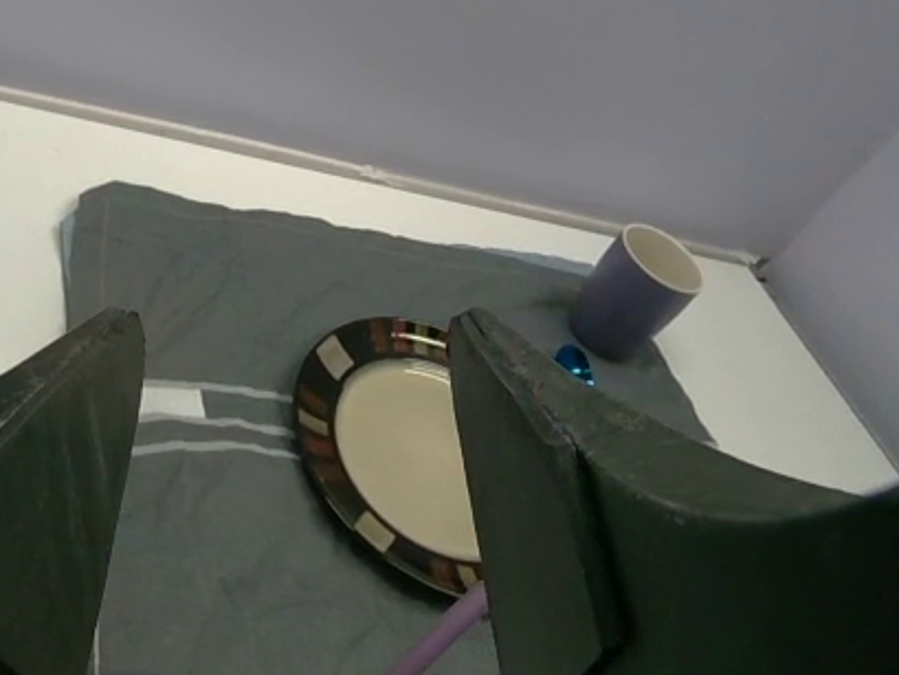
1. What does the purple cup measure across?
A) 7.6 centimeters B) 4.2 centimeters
A) 7.6 centimeters
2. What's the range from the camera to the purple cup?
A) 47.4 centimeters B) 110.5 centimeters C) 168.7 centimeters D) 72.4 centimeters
D) 72.4 centimeters
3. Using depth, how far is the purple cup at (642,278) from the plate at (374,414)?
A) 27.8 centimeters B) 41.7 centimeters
A) 27.8 centimeters
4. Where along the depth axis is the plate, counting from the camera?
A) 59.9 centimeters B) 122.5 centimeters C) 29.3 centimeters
A) 59.9 centimeters
